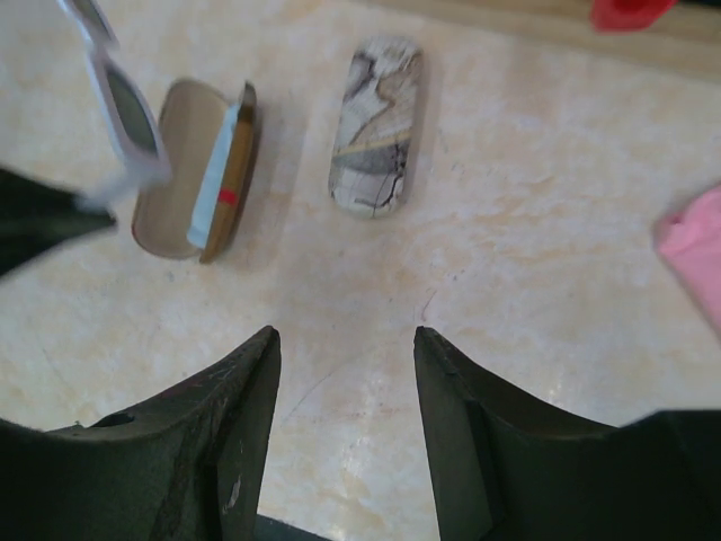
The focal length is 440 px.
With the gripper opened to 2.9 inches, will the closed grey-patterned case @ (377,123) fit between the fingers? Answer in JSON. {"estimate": true}
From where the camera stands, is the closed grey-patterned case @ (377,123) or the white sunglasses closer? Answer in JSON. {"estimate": "white sunglasses"}
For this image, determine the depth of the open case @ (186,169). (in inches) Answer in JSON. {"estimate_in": 15.5}
